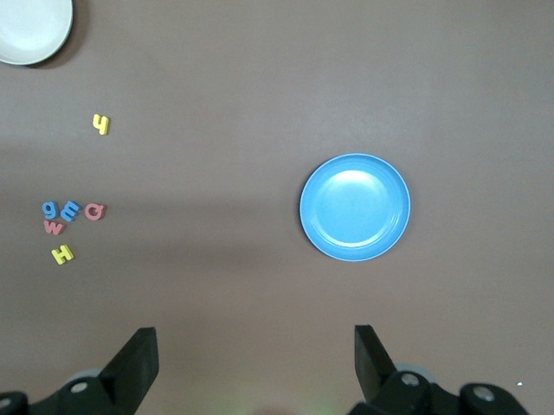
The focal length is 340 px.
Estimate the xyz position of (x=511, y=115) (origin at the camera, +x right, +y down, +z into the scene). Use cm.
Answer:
(40.8, -16.5, 58.4)

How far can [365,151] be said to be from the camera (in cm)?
60.6

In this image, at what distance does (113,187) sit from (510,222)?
74.3 cm

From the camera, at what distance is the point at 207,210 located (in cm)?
63.2

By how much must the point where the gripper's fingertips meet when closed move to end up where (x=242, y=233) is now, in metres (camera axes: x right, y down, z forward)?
(-0.058, -0.014, 0.473)

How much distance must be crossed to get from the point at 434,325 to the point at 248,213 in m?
0.421

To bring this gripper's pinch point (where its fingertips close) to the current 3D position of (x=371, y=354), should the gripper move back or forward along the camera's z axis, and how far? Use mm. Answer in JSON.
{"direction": "back", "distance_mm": 42}

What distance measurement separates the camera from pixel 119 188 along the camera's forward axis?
63.1 cm

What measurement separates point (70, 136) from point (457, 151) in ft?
2.328

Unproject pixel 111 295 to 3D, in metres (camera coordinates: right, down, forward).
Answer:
(-0.335, 0.173, 0.666)

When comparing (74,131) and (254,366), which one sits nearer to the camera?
(74,131)

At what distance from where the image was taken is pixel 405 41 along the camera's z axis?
57.2 centimetres

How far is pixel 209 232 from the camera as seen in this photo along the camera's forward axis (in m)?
0.639

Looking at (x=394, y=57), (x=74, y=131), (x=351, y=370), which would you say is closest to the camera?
(x=394, y=57)

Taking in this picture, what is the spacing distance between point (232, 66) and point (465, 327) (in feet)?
2.167

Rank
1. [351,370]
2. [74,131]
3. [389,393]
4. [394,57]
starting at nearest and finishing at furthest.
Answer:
[389,393] < [394,57] < [74,131] < [351,370]

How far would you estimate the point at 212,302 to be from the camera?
0.660 metres

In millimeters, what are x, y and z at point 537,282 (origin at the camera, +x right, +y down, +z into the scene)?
(491, 139, 629)

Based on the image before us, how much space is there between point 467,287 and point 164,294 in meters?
0.588

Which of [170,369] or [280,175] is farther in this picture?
[170,369]

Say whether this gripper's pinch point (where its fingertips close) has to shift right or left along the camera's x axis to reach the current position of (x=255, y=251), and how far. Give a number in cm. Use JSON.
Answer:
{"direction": "left", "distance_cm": 3.3}

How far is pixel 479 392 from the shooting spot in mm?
95

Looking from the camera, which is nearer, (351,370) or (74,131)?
(74,131)

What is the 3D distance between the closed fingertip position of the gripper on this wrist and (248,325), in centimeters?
53.2

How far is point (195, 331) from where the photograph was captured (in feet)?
2.200

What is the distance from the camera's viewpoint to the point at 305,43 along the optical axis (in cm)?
57.9

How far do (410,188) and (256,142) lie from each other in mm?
293
